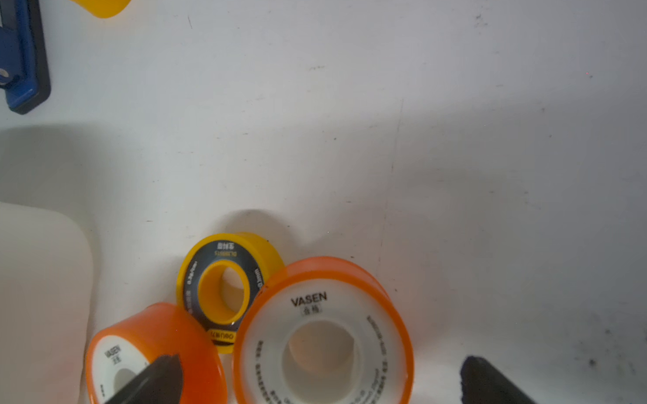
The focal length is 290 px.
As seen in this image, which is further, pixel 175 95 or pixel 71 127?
pixel 71 127

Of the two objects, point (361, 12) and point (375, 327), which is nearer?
point (375, 327)

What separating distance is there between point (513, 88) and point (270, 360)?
155 mm

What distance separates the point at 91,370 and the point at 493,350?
19.2cm

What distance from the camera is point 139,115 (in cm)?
19.3

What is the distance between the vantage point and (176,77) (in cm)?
18.9

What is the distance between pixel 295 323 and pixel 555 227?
4.55 inches

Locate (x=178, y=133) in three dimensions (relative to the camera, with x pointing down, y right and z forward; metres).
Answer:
(-0.040, -0.092, 0.183)

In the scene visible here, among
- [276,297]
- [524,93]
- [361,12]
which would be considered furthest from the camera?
[361,12]

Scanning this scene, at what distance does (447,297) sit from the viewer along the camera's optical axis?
136 mm

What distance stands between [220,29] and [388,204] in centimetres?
14.6

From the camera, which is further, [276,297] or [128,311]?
[128,311]

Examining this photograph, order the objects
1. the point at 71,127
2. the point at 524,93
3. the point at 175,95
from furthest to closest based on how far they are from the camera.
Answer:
the point at 71,127 > the point at 175,95 > the point at 524,93

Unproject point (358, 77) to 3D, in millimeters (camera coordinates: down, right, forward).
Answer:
(-62, 19, 157)

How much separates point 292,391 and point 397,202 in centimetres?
9.1

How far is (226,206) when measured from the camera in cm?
16.9

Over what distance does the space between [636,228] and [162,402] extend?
7.15 inches

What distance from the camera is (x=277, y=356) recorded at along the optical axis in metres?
0.118

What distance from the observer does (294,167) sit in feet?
0.527

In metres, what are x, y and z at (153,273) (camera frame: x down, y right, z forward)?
(0.041, -0.104, 0.176)

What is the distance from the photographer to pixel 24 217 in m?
0.155

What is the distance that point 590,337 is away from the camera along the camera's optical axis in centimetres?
12.1

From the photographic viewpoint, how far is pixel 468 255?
13.5 centimetres
